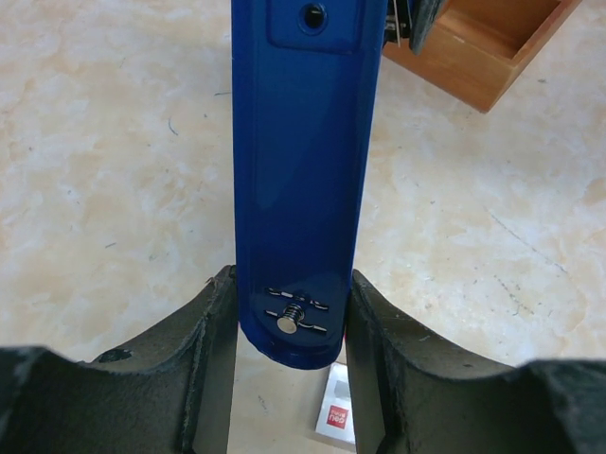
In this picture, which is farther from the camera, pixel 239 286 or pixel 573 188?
pixel 573 188

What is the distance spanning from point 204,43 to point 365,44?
31.0 cm

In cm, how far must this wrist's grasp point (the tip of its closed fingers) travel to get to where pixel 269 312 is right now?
2.5

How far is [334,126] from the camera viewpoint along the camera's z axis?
0.321ft

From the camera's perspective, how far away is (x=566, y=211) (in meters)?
0.29

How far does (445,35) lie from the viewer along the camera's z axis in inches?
11.85

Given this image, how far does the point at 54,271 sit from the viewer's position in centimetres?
26.5

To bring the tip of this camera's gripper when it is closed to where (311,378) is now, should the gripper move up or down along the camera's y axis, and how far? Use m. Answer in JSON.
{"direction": "down", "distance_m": 0.070}

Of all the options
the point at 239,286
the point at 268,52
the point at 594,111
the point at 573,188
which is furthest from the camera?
the point at 594,111

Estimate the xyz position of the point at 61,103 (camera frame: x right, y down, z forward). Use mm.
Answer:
(-197, -100, 324)

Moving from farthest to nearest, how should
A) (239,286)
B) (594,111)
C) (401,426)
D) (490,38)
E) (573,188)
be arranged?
(490,38)
(594,111)
(573,188)
(239,286)
(401,426)

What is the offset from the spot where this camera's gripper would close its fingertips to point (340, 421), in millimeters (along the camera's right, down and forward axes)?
(24, 86, 72)

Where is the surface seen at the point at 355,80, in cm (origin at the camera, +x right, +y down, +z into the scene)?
(1.2, -3.3, 9.3)

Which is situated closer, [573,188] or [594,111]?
[573,188]

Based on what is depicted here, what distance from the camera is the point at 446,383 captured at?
4.5 cm

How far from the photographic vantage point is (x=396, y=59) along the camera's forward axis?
348mm

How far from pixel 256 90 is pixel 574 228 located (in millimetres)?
279

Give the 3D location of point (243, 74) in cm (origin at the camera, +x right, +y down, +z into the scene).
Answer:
(-1.4, -3.6, 9.6)

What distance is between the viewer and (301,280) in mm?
119

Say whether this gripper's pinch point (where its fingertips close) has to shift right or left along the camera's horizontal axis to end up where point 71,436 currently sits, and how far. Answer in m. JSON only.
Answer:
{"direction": "left", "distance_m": 0.016}

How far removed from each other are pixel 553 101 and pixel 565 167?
0.07 metres

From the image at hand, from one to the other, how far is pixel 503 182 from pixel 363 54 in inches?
9.85

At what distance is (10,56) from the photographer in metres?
0.35

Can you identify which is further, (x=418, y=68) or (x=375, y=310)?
(x=418, y=68)

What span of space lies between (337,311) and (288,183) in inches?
1.68

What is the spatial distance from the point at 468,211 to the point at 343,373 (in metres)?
0.14

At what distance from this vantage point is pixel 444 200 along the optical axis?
294 millimetres
